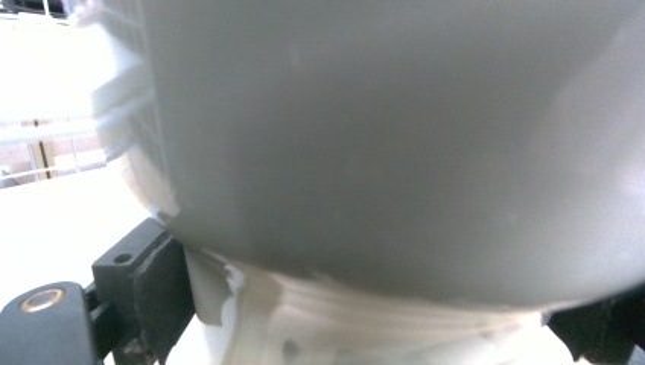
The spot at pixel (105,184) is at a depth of 409 mm.
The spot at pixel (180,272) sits 77 mm from the camera.
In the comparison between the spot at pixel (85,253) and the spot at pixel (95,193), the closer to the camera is the spot at pixel (85,253).
